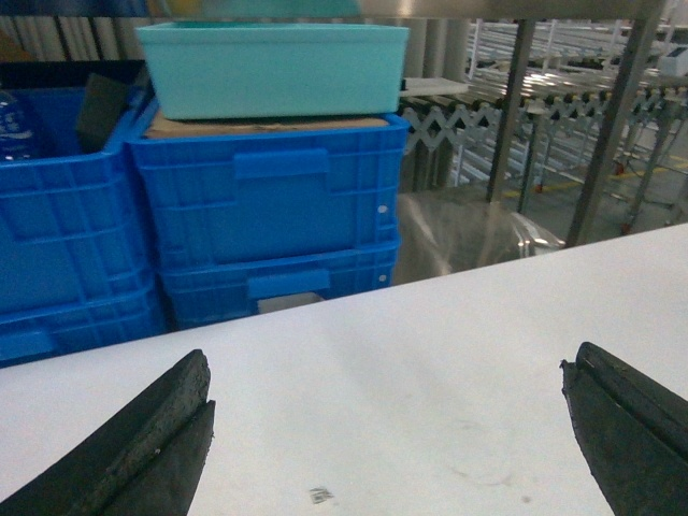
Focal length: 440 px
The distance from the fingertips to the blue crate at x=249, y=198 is 43.9 cm.
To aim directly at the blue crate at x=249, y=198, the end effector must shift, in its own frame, down.
